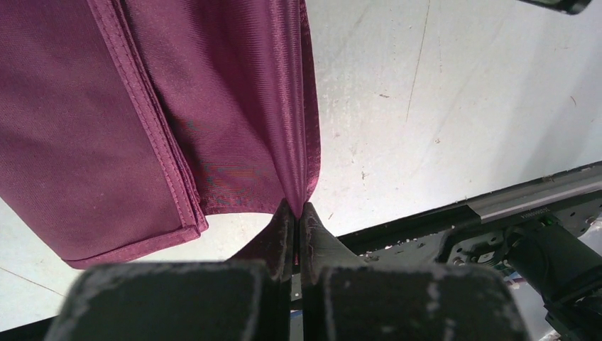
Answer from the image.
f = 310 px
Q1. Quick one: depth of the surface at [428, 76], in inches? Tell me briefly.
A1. The surface at [428, 76] appears at a camera distance of 7.1 inches.

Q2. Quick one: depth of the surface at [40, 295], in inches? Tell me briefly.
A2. The surface at [40, 295] appears at a camera distance of 7.6 inches.

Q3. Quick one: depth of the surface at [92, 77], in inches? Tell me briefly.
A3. The surface at [92, 77] appears at a camera distance of 4.9 inches.

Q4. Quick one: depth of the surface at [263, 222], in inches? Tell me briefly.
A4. The surface at [263, 222] appears at a camera distance of 8.3 inches.

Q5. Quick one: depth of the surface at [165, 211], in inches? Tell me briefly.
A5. The surface at [165, 211] appears at a camera distance of 6.2 inches.

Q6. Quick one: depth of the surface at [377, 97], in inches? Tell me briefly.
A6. The surface at [377, 97] appears at a camera distance of 7.1 inches.

